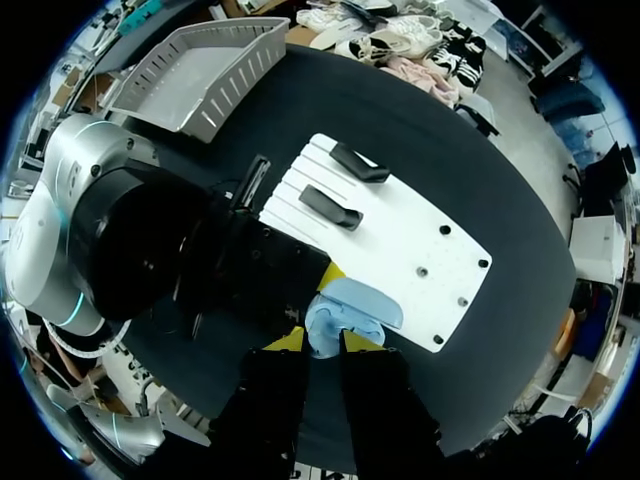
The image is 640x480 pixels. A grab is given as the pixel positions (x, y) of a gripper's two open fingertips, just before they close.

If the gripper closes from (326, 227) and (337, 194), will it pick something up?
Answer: Yes

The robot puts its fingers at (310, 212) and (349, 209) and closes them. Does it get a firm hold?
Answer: No

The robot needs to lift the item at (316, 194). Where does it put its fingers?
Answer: [[319, 226], [340, 194]]

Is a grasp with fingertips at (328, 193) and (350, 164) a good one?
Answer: No

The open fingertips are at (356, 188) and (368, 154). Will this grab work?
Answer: Yes

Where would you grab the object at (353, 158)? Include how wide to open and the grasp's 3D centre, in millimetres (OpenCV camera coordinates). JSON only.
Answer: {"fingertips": [[347, 182], [366, 155]], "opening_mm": 42, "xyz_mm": [38, -95, 228]}

